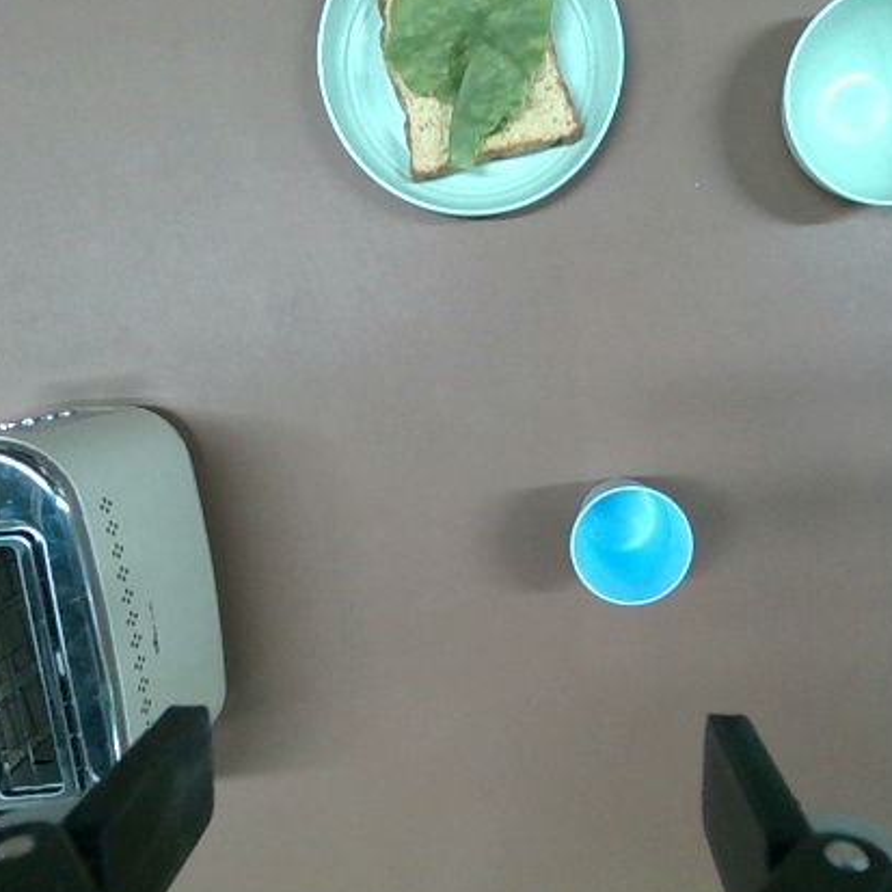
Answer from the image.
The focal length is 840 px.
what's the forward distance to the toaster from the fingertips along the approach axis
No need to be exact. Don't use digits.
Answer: Twenty-seven centimetres
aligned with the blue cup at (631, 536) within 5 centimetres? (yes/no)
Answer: No
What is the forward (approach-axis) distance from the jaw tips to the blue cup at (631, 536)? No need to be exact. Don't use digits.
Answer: Forty-four centimetres
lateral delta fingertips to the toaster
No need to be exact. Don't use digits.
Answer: Twenty-three centimetres left
